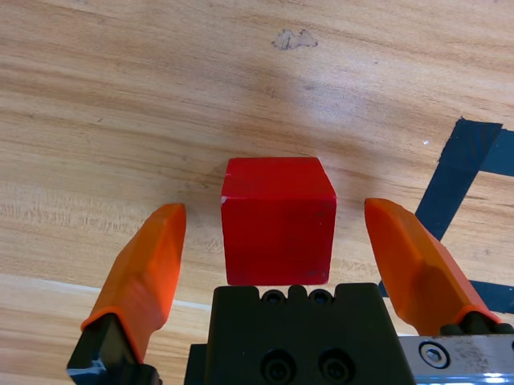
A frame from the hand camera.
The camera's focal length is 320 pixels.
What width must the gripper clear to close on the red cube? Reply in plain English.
Looks like 3.8 cm.
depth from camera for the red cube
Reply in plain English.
Around 10.7 cm.
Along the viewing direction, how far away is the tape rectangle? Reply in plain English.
Maybe 14.9 cm.
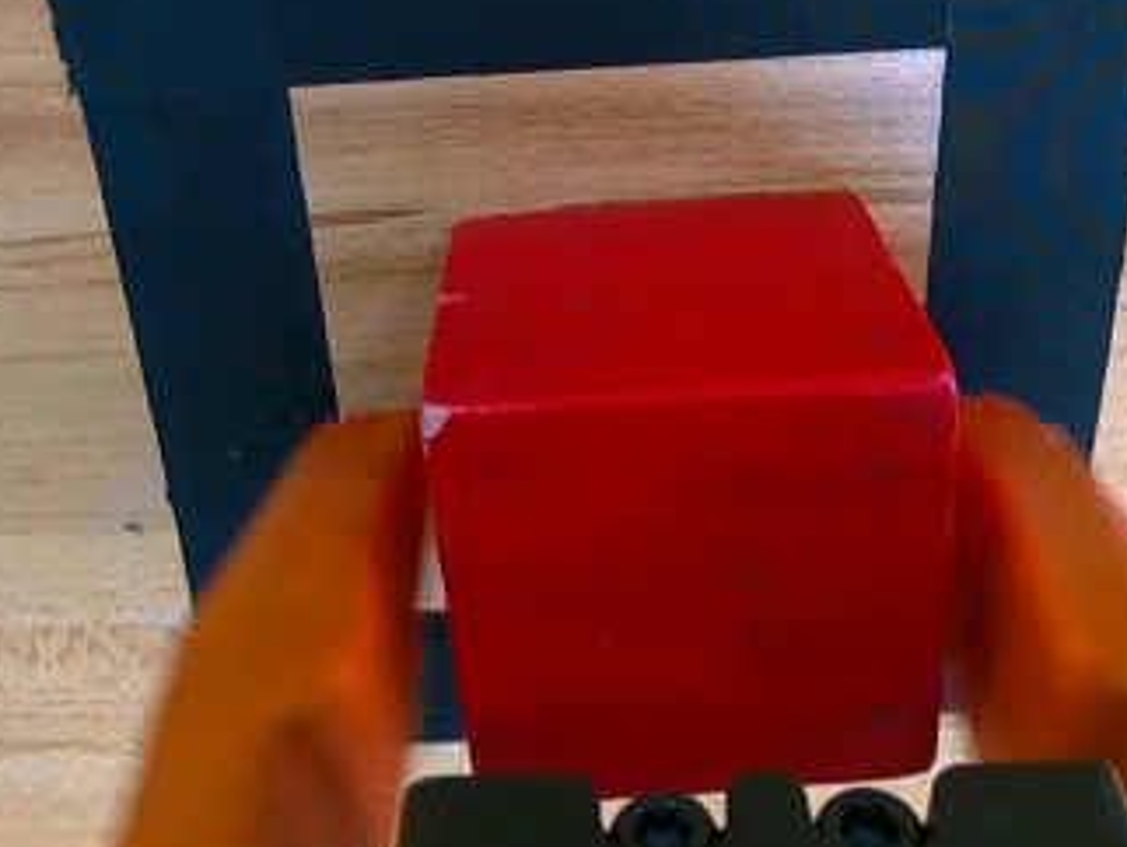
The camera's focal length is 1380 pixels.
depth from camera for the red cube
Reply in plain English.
Around 10.8 cm.
